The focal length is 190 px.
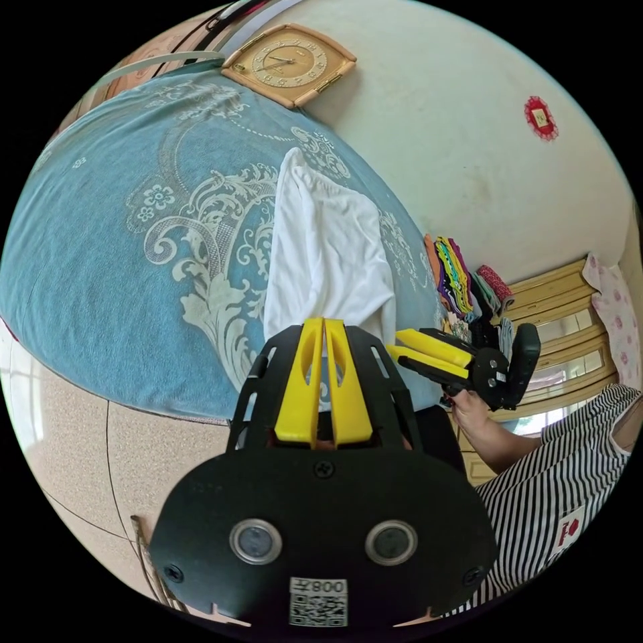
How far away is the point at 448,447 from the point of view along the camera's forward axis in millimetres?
492

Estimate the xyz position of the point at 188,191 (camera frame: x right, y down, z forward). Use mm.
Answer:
(-212, -215, 204)

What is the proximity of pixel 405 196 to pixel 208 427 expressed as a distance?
183.6 centimetres

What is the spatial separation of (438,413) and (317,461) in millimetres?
817

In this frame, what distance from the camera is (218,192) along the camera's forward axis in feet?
0.794

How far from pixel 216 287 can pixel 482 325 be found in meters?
1.991

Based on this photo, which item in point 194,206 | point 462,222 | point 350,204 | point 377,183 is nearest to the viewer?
point 194,206

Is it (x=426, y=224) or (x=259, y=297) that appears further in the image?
(x=426, y=224)

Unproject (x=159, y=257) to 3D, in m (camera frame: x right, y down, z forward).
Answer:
(-0.202, -0.086, 0.169)

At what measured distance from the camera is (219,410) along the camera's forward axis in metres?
0.201

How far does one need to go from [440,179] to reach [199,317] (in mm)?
1528

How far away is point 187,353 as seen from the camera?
17.1 centimetres

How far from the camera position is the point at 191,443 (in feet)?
2.106

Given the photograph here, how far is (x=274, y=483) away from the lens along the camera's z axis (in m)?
0.043

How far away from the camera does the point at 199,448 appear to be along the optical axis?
0.661 m

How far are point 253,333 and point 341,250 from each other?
0.278 m

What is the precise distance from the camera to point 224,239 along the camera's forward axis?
0.790 ft

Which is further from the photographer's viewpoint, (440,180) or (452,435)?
(440,180)

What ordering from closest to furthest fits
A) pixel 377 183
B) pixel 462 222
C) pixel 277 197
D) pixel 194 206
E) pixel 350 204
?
1. pixel 194 206
2. pixel 277 197
3. pixel 350 204
4. pixel 377 183
5. pixel 462 222

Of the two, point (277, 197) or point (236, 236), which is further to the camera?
point (277, 197)

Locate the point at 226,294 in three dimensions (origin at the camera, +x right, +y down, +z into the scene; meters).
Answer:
(-0.127, -0.044, 0.227)

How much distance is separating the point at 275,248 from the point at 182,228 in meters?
0.145

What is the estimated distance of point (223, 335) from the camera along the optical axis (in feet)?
0.680
